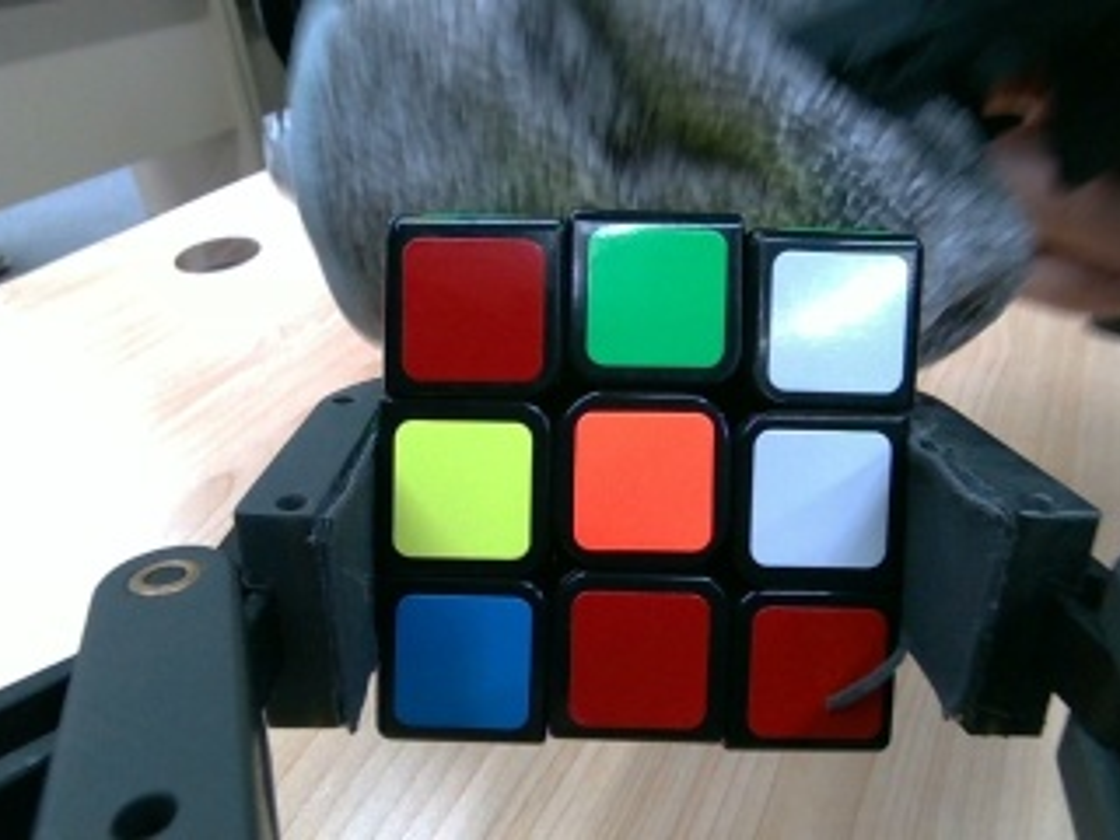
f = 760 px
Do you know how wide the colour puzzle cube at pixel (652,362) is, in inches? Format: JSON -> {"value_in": 2.3}
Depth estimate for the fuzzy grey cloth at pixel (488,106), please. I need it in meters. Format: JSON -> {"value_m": 0.118}
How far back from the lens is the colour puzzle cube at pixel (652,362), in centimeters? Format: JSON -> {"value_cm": 8.7}
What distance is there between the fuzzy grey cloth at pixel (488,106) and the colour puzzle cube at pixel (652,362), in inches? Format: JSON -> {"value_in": 2.2}
